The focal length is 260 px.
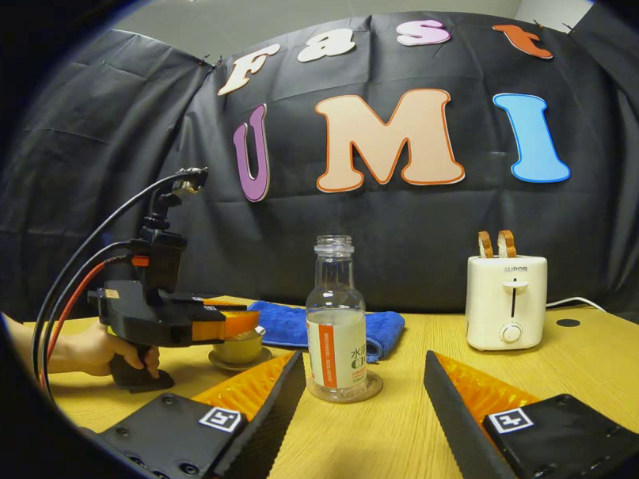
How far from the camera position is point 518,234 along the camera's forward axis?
44.7 cm

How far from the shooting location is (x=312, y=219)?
0.696m

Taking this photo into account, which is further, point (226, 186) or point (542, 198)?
point (226, 186)

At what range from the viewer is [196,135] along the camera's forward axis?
0.939 m

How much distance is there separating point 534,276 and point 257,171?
0.764 metres

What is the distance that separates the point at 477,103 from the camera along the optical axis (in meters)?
0.478

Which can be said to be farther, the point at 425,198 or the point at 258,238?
the point at 258,238

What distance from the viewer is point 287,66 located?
2.528 feet

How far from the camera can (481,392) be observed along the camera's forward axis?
77 mm

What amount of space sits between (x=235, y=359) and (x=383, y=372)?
210 mm

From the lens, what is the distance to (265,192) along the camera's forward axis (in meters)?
0.752

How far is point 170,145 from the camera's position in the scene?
989mm

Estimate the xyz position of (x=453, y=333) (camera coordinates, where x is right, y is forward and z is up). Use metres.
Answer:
(0.258, 0.418, -0.215)

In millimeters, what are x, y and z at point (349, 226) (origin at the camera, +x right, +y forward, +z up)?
(77, 645, 39)

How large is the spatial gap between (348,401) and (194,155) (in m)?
1.099

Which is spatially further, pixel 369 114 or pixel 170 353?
pixel 369 114

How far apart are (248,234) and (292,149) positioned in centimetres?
33.2

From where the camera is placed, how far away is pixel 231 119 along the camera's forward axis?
0.850m

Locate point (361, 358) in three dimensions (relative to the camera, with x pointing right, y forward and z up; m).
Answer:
(0.041, 0.248, -0.148)

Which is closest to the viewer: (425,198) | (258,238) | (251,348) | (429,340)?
(251,348)

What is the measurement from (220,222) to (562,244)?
1003 millimetres

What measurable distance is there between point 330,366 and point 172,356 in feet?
0.967

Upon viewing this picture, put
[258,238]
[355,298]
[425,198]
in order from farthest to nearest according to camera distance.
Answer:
[258,238], [425,198], [355,298]
